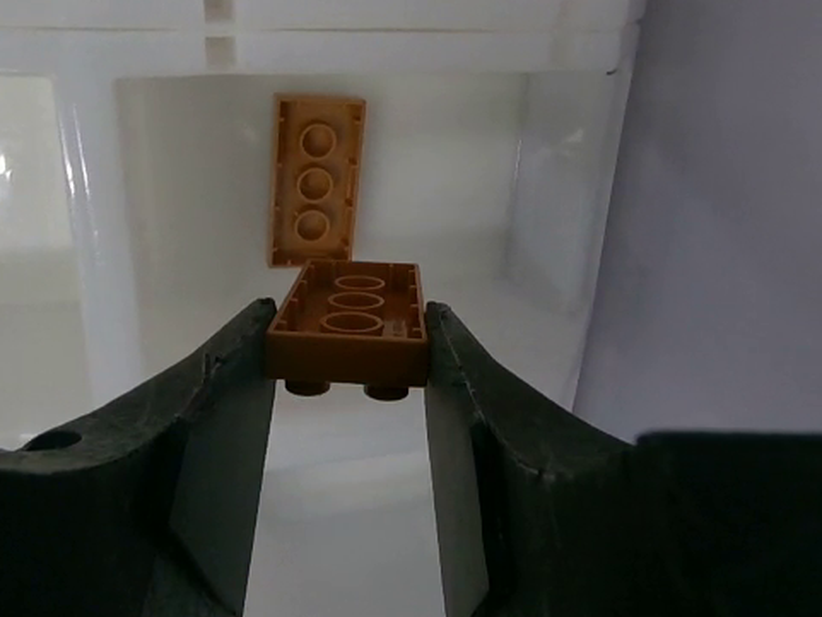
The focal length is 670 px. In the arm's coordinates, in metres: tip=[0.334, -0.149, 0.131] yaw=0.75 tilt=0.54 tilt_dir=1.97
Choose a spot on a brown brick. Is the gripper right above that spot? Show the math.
Brown brick: pixel (351, 347)
Going straight down, the gripper lands at: (348, 315)
Error right in the picture ≈ -0.003 m
Error up in the picture ≈ 0.004 m
Picture right, in the arm's axes = (cos(yaw), sin(yaw)) = (cos(0.75), sin(0.75)) = (0.732, 0.682)
Picture up, in the arm's axes = (-sin(yaw), cos(yaw)) = (-0.682, 0.732)
Move = error right × picture right + error up × picture up = -0.003 × (0.732, 0.682) + 0.004 × (-0.682, 0.732) = (-0.005, 0.001) m
Target = tip + move = (0.334, -0.149) + (-0.005, 0.001) = (0.329, -0.148) m
Distance to move = √((-0.005)² + 0.001²) = 0.005 m
Lined up (within 0.02 m)? 0.005 < 0.02, so yes
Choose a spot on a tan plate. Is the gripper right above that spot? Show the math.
Tan plate: pixel (317, 180)
Going straight down, the gripper lands at: (348, 315)
Error right in the picture ≈ 0.005 m, ignoring height (the point only appears left of the landing spot because of the viewpoint)
Error up in the picture ≈ -0.002 m
Picture right, in the arm's axes = (cos(yaw), sin(yaw)) = (cos(0.75), sin(0.75)) = (0.732, 0.682)
Picture up, in the arm's axes = (-sin(yaw), cos(yaw)) = (-0.682, 0.732)
Move = error right × picture right + error up × picture up = 0.005 × (0.732, 0.682) + (-0.002) × (-0.682, 0.732) = (0.005, 0.002) m
Target = tip + move = (0.334, -0.149) + (0.005, 0.002) = (0.339, -0.147) m
Distance to move = √(0.005² + 0.002²) = 0.005 m
Lined up (within 0.02 m)? 0.005 < 0.02, so yes
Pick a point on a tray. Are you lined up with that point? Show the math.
Tray: pixel (327, 5)
Going straight down, the gripper lands at: (348, 315)
Error right in the picture ≈ 0.001 m
Error up in the picture ≈ 0.063 m
Picture right, in the arm's axes = (cos(yaw), sin(yaw)) = (cos(0.75), sin(0.75)) = (0.732, 0.682)
Picture up, in the arm's axes = (-sin(yaw), cos(yaw)) = (-0.682, 0.732)
Move = error right × picture right + error up × picture up = 0.001 × (0.732, 0.682) + 0.063 × (-0.682, 0.732) = (-0.042, 0.047) m
Target = tip + move = (0.334, -0.149) + (-0.042, 0.047) = (0.292, -0.102) m
Distance to move = √((-0.042)² + 0.047²) = 0.063 m
Lined up (within 0.02 m)? 0.063 ≥ 0.02, so no
